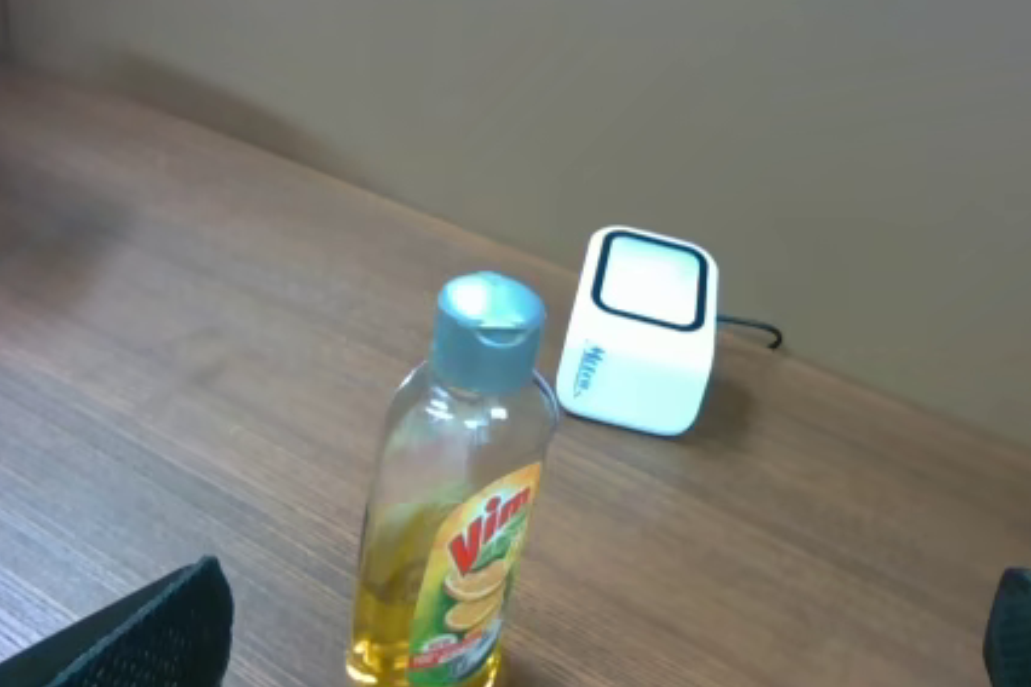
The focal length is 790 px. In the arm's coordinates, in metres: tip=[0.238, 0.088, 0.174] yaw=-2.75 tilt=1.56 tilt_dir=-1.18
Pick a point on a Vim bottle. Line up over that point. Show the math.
Vim bottle: at (463, 538)
Spot straight below the gripper: below the image
Error right in the image ≈ -0.022 m
Error up in the image ≈ 0.114 m
Image right, in the arm's axes = (cos(yaw), sin(yaw)) = (cos(-2.75), sin(-2.75)) = (-0.924, -0.382)
Image up, in the arm's axes = (-sin(yaw), cos(yaw)) = (0.382, -0.924)
Move = error right · image right + error up · image up = -0.022 · (-0.924, -0.382) + 0.114 · (0.382, -0.924) = (0.064, -0.097) m
New position = tip + move = (0.238, 0.088) + (0.064, -0.097) = (0.302, -0.009) m
Length of the move = √(0.064² + (-0.097)²) = 0.116 m
Lined up before moving (within 0.02 m)? 0.116 ≥ 0.02, so no
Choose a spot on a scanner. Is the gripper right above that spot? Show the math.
Scanner: at (644, 330)
Spot straight below the gripper: below the image
Error right in the image ≈ 0.049 m
Error up in the image ≈ 0.352 m
Image right, in the arm's axes = (cos(yaw), sin(yaw)) = (cos(-2.75), sin(-2.75)) = (-0.924, -0.382)
Image up, in the arm's axes = (-sin(yaw), cos(yaw)) = (0.382, -0.924)
Move = error right · image right + error up · image up = 0.049 · (-0.924, -0.382) + 0.352 · (0.382, -0.924) = (0.089, -0.344) m
New position = tip + move = (0.238, 0.088) + (0.089, -0.344) = (0.327, -0.256) m
Length of the move = √(0.089² + (-0.344)²) = 0.355 m
Lined up (within 0.02 m)? 0.355 ≥ 0.02, so no
